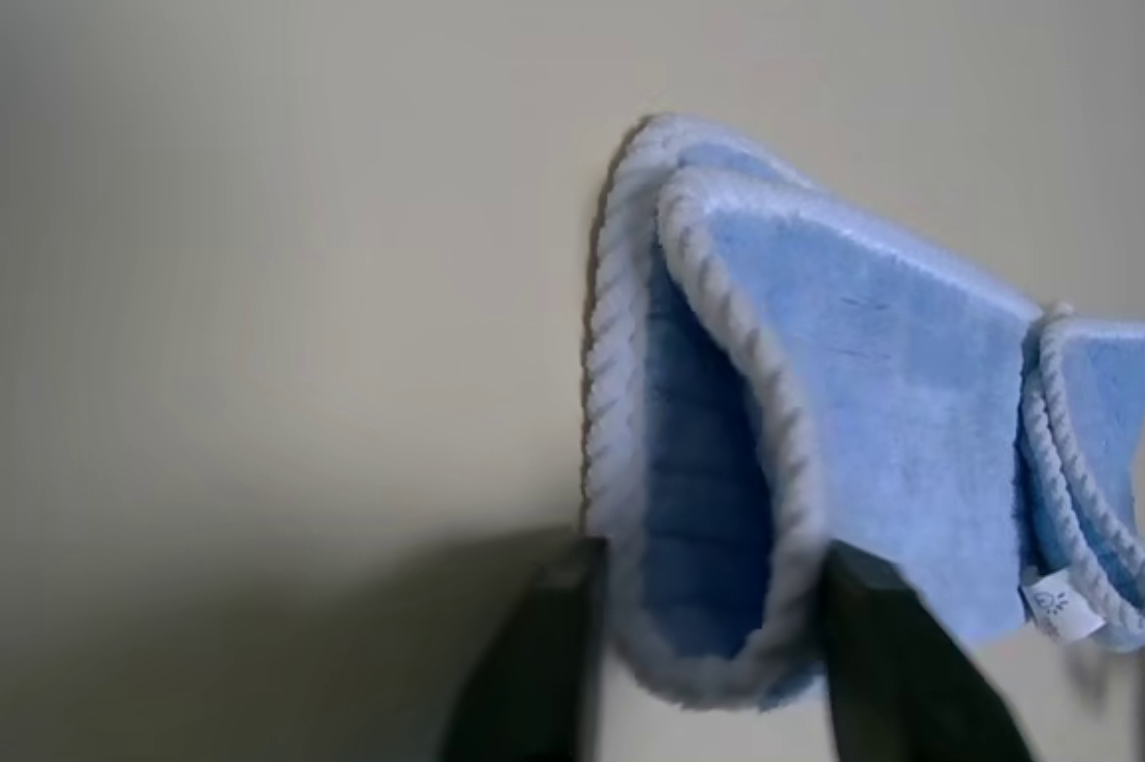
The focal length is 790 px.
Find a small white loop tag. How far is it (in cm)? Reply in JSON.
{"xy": [1056, 608], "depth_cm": 24.7}
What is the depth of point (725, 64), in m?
0.167
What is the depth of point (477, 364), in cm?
12.4
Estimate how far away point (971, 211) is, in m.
0.256
